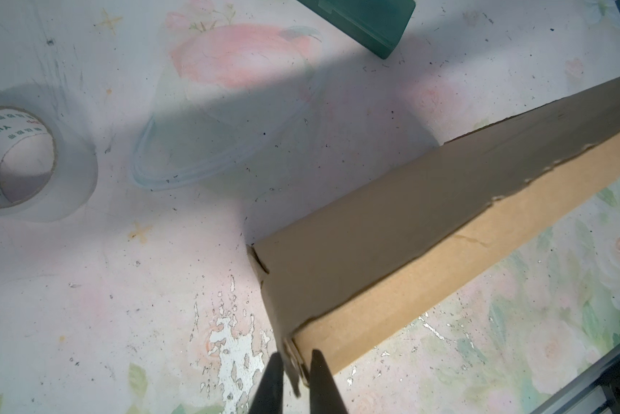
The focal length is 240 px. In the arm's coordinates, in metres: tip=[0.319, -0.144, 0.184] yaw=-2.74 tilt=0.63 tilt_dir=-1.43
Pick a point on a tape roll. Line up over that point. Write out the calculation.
Tape roll: pixel (6, 156)
Spot straight below the gripper: (292, 362)
Gap right in the picture ≈ -0.248 m
Gap up in the picture ≈ 0.130 m
Picture right, in the arm's axes = (cos(yaw), sin(yaw)) = (cos(-2.74), sin(-2.74)) = (-0.920, -0.391)
Picture up, in the arm's axes = (-sin(yaw), cos(yaw)) = (0.391, -0.920)
Move = gap right × picture right + gap up × picture up = -0.248 × (-0.920, -0.391) + 0.130 × (0.391, -0.920) = (0.279, -0.023) m
New position = tip + move = (0.319, -0.144) + (0.279, -0.023) = (0.598, -0.167) m
Distance to move = √(0.279² + (-0.023)²) = 0.280 m
Lined up to begin with (within 0.02 m)? 0.280 ≥ 0.02, so no
